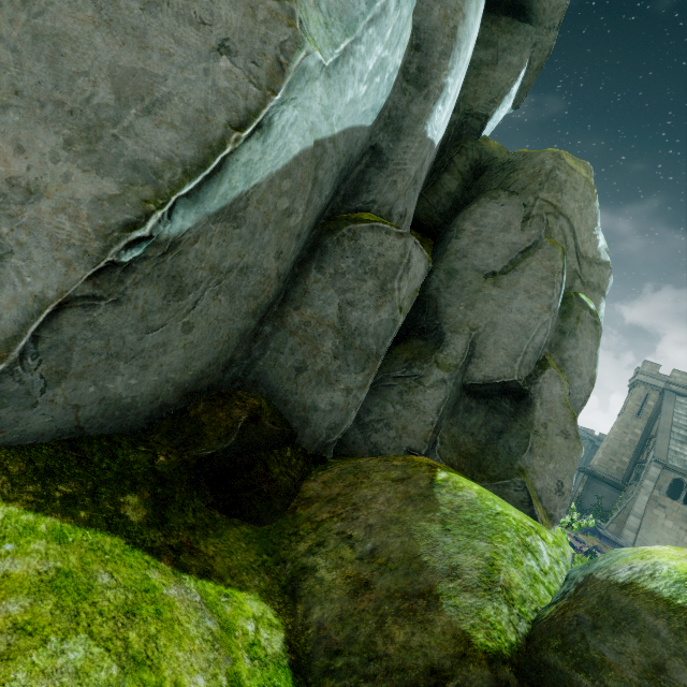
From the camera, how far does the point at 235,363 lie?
13.9 ft

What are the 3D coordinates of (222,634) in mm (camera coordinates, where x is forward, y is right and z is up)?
(2197, -772, -1864)

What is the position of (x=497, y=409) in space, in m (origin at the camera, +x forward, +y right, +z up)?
(6.36, 2.85, -1.22)

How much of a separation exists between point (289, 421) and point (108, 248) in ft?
10.0

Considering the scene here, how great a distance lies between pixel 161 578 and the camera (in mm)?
2289

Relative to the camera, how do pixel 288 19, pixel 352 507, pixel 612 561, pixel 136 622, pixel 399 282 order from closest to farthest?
pixel 136 622
pixel 612 561
pixel 288 19
pixel 352 507
pixel 399 282

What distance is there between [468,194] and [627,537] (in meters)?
30.4

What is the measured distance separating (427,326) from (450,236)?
2.24 metres

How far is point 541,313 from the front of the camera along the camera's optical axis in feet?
20.3

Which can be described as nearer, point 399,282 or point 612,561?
point 612,561

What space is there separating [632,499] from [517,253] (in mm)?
30536

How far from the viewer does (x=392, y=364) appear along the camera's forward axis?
6605 mm

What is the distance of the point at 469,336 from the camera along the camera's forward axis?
6.34 metres

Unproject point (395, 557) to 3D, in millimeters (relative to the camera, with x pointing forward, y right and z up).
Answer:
(2971, 450, -1852)

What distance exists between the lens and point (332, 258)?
4.68 metres

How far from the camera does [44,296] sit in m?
2.26

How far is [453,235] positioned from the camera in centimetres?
753

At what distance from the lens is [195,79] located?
250 centimetres

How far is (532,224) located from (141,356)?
7.36 meters

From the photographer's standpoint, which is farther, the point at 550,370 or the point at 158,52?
the point at 550,370

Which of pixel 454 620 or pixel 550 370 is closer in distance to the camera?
pixel 454 620

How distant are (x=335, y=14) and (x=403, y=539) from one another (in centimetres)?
487

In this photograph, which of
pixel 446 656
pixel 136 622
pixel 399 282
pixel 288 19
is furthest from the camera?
pixel 399 282
